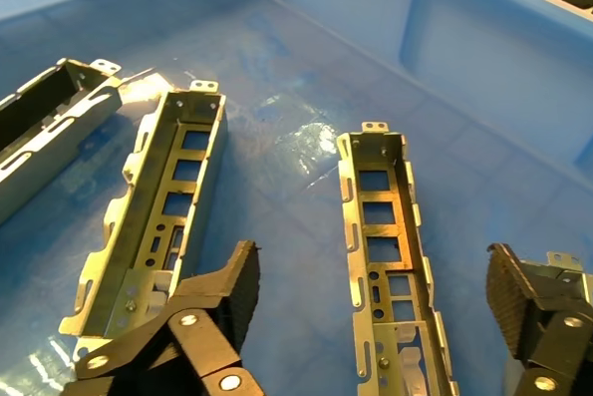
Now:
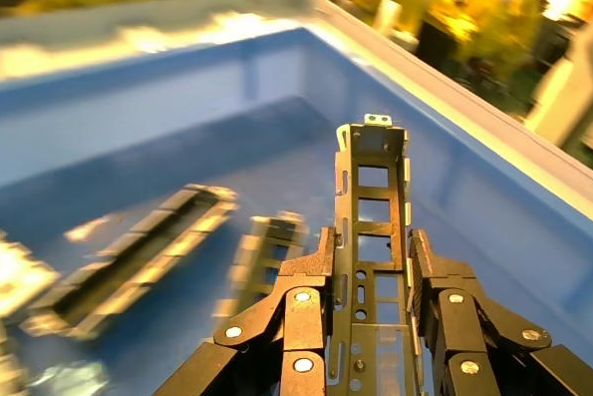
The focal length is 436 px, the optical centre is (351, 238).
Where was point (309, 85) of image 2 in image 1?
out of view
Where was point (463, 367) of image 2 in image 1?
on the gripper
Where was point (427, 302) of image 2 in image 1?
on the gripper
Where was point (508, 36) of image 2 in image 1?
out of view
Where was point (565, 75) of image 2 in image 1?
out of view
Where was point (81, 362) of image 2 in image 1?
out of view
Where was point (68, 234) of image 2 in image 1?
out of view
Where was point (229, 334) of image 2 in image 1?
on the gripper
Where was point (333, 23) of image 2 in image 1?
out of view
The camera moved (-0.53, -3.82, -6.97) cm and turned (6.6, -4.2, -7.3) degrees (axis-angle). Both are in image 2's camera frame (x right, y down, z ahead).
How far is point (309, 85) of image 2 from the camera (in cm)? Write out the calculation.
In image 1: out of view, so can't triangulate
Depth by eye ≈ 42.5 cm
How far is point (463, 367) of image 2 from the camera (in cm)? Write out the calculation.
In image 1: it moves with the camera, so can't triangulate
Depth by eye ≈ 8.8 cm
